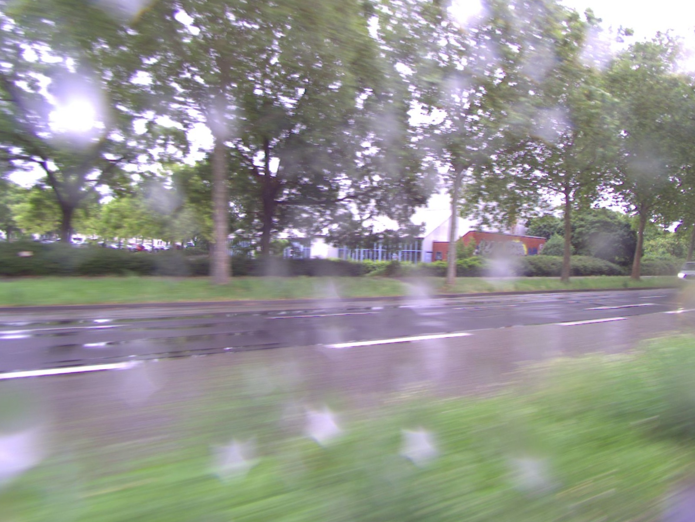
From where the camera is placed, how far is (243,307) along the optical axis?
11.9 metres

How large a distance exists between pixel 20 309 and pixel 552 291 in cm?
2253

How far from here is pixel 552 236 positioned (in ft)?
152

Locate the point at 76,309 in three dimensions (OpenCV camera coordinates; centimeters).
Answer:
(-733, 128, 1211)

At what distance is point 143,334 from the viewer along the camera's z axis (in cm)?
764

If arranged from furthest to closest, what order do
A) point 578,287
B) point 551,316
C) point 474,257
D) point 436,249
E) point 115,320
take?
point 436,249 > point 474,257 > point 578,287 > point 551,316 > point 115,320

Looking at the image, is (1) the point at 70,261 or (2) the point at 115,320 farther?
(1) the point at 70,261

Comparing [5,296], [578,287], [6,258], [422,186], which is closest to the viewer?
[5,296]

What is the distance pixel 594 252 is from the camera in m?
47.6

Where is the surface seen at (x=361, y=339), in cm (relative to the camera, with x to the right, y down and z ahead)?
(25, 130, 743)

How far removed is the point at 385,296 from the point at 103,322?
9808mm

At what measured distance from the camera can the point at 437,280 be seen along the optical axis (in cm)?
2167

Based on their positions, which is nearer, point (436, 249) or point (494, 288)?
point (494, 288)

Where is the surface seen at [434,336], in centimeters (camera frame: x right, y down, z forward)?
(161, 134, 784)

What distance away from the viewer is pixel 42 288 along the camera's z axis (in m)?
12.5

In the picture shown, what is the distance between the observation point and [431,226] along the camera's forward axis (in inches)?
1732

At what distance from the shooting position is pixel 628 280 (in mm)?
28083

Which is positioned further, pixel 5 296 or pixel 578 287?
pixel 578 287

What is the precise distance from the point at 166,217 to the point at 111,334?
25070 mm

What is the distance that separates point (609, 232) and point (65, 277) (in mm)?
49688

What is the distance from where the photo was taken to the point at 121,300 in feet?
40.7

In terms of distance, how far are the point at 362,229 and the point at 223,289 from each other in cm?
1841

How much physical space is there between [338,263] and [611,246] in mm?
36055
